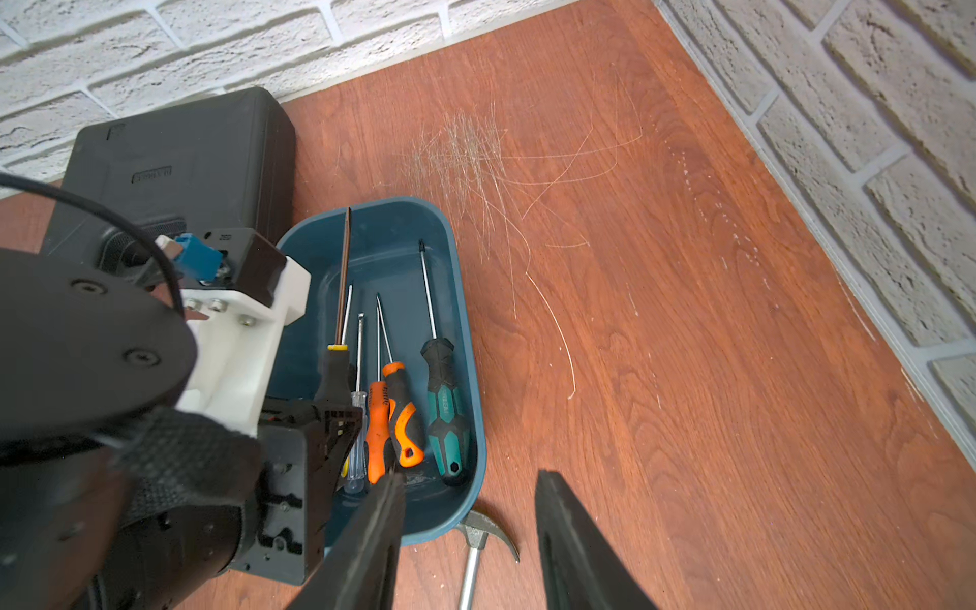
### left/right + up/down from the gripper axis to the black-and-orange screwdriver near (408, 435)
left 0.056 metres, down 0.123 metres

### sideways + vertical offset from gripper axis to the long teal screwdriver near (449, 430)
left 0.022 metres, down 0.112 metres

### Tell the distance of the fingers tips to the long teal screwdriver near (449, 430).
0.175 metres

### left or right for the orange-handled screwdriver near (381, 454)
left

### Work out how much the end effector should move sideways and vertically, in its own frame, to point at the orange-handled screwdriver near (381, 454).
left 0.077 metres, down 0.136 metres

